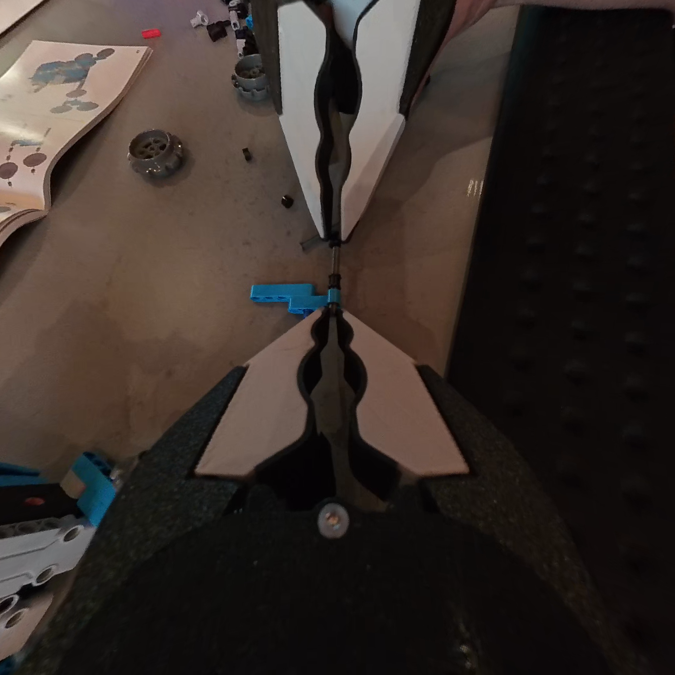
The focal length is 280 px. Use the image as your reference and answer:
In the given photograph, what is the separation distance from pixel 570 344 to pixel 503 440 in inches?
3.76

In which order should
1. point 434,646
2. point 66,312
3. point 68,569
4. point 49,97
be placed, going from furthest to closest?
point 49,97, point 66,312, point 68,569, point 434,646

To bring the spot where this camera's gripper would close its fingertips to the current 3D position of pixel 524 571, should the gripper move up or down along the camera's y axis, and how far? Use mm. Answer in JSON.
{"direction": "down", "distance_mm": 52}

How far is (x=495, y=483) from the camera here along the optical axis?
0.202ft

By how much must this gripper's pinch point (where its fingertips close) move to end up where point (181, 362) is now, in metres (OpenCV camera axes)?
(-0.091, 0.029, 0.013)

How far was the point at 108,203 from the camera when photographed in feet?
0.678

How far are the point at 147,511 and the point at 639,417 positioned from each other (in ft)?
0.586

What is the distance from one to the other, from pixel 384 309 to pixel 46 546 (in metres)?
0.182

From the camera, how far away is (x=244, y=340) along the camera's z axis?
0.167 m

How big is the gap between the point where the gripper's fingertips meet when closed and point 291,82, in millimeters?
115

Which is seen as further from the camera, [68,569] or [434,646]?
[68,569]

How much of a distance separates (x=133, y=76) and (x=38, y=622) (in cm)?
37.6

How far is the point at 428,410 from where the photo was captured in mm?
79

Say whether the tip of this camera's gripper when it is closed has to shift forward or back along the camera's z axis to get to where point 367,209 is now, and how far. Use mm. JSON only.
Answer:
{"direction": "forward", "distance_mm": 38}

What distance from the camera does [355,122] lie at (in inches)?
5.38

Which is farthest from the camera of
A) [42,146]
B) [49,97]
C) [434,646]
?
[49,97]

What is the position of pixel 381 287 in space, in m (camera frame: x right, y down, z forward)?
(0.027, -0.030, 0.172)

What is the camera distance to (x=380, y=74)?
0.127m

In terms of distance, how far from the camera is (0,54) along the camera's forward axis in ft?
0.899

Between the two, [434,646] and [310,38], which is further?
[310,38]

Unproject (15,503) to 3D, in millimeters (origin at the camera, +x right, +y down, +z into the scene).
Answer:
(-130, 67, 115)

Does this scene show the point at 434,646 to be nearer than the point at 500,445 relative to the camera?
Yes

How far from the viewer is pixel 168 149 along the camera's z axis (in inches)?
7.90

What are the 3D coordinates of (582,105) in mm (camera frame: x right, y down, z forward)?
(155, -146, 179)

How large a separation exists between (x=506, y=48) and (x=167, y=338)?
340 mm

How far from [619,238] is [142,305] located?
0.274 m

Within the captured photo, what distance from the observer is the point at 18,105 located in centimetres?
23.7
